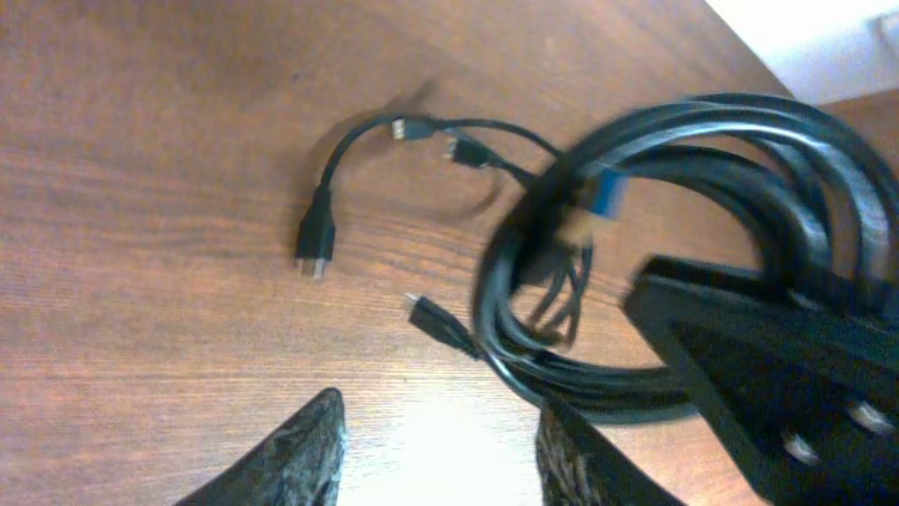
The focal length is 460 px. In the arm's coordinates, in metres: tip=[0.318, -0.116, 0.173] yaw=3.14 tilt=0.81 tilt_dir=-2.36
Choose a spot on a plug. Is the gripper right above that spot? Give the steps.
Plug: at (316, 232)
Spot straight below the gripper: (239, 337)
Offset right in the picture ≈ 0.039 m
Offset up in the picture ≈ 0.059 m
Picture right, in the arm's axes = (cos(yaw), sin(yaw)) = (cos(3.14), sin(3.14)) = (-1.000, 0.002)
Picture up, in the arm's axes = (-sin(yaw), cos(yaw)) = (-0.002, -1.000)
Move = offset right × picture right + offset up × picture up = 0.039 × (-1.000, 0.002) + 0.059 × (-0.002, -1.000) = (-0.039, -0.059) m
New position = tip + move = (0.318, -0.116) + (-0.039, -0.059) = (0.279, -0.175) m
Length of the move = √((-0.039)² + (-0.059)²) = 0.071 m
Lined up (within 0.02 m)? 0.071 ≥ 0.02, so no
